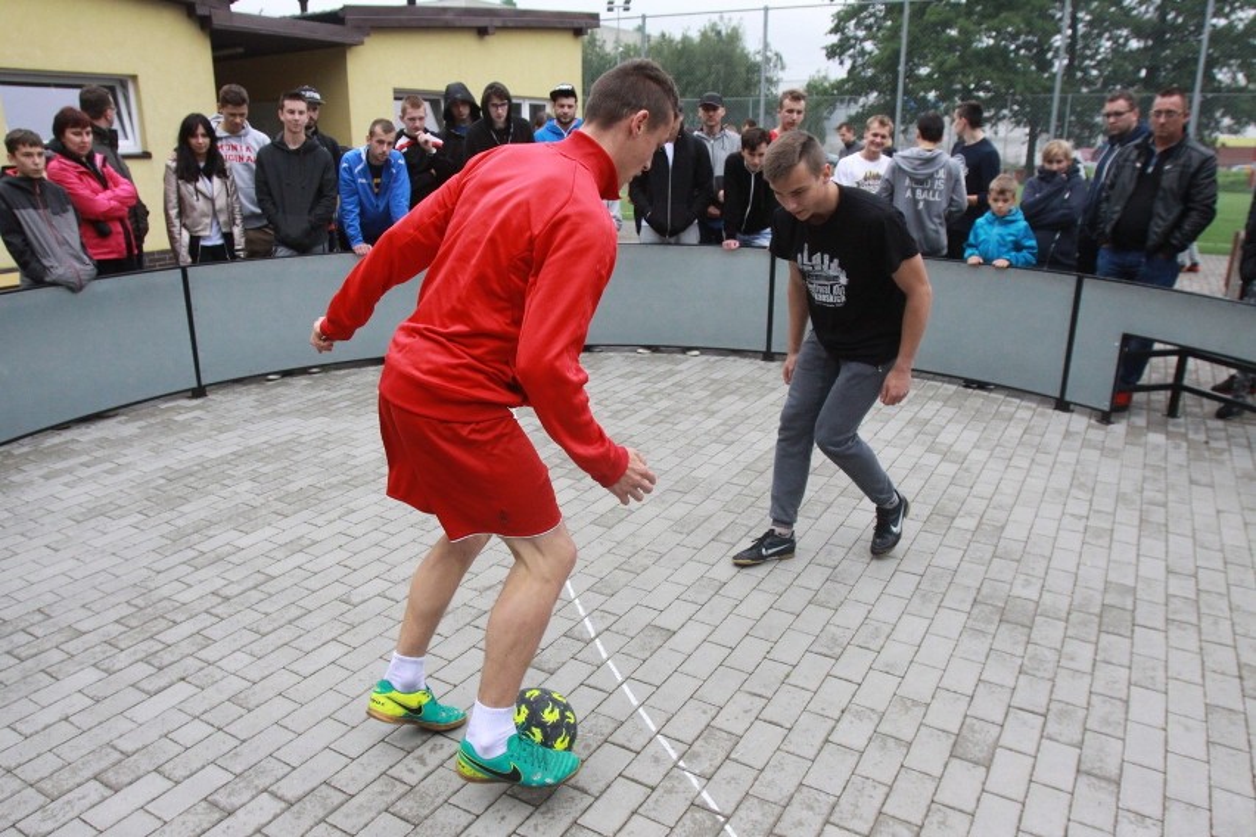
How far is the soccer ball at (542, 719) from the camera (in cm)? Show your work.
Edge pixels: (546, 688), (546, 747)
Real span ≈ 18.5 cm
Span in the image = 747 − 688 = 59 px
Focal length ≈ 970 px
Distance from the camera = focal length × real span / span in the image = 970 × 18.5 / 59 = 304.2 cm
